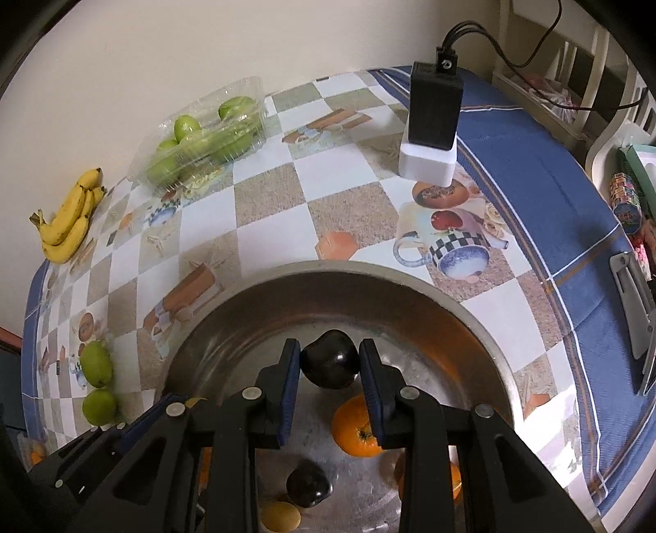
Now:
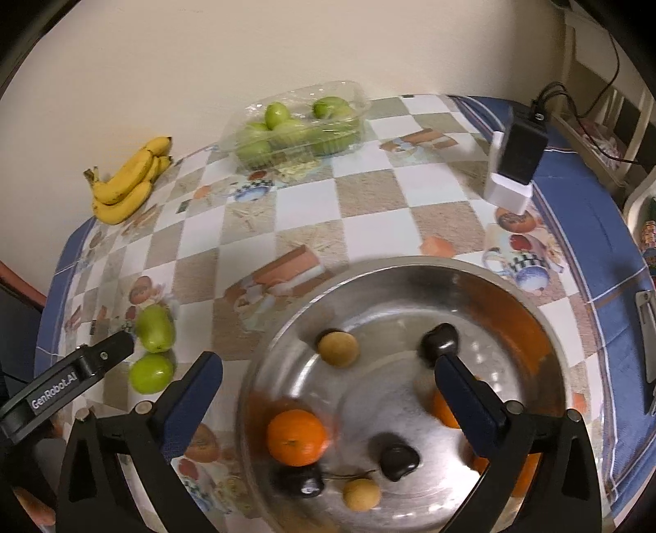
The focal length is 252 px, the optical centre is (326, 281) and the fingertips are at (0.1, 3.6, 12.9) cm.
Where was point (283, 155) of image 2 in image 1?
[189, 169]
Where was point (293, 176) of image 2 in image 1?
[197, 191]
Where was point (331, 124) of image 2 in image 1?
[226, 127]
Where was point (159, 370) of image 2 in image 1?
[101, 403]
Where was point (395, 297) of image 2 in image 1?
[286, 309]
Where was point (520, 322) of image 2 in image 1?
[433, 319]
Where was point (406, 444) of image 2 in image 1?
[318, 468]
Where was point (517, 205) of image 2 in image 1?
[440, 175]
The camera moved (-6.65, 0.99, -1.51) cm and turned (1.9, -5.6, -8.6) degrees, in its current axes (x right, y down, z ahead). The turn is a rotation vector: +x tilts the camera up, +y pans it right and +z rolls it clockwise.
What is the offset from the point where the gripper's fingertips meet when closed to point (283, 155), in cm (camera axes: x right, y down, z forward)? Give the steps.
Same point in image 1: (189, 169)
Lens distortion: too large to triangulate
Depth by eye ≈ 28.5 cm
Right of the camera ≈ -5.5 cm
Down from the camera ≈ -15.9 cm
From the fingertips = (right, down, depth) - fingertips = (-5.5, -15.9, 28.5) - (0.1, 3.6, 12.9) = (-5.6, -19.5, 15.6) cm
If I closed now, would that point be between the fingertips? no
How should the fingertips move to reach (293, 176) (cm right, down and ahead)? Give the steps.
Same point in image 1: (197, 191)
Lens distortion: too large to triangulate
Depth by eye ≈ 27.8 cm
Right of the camera ≈ -3.9 cm
Down from the camera ≈ -12.4 cm
From the fingertips = (right, down, depth) - fingertips = (-3.9, -12.4, 27.8) - (0.1, 3.6, 12.9) = (-4.0, -16.0, 14.9) cm
If I closed now, would that point be between the fingertips? no
